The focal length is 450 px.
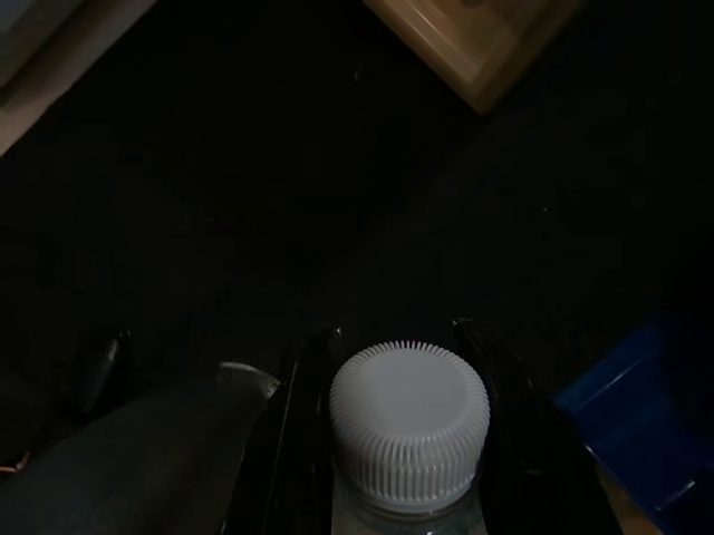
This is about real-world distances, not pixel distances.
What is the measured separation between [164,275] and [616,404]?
2.162 ft

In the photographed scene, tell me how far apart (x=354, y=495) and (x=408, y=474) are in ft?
0.04

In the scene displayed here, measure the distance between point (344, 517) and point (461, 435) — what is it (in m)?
0.03

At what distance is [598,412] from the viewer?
614 mm

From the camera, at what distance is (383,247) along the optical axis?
0.64 m

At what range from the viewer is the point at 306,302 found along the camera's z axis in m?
0.64

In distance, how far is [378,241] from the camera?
63.6cm

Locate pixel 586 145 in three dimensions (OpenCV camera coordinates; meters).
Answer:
(0.318, -0.160, 0.621)

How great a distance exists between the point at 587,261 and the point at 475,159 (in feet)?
0.69

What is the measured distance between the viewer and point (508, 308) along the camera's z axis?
62.9cm

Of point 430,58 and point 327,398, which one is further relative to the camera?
point 430,58

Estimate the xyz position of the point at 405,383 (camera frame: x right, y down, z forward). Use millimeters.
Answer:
(8, 20, 74)

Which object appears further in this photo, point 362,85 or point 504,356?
point 362,85

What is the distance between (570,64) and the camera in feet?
2.02

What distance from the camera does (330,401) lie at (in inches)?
2.94

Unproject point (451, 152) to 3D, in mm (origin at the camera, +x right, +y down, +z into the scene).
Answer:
(131, -151, 626)

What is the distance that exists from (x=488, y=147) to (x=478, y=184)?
0.172ft

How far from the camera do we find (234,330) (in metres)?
0.64

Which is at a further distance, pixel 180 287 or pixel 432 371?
pixel 180 287

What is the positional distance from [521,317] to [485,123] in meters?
0.28

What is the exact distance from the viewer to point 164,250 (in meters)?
0.65
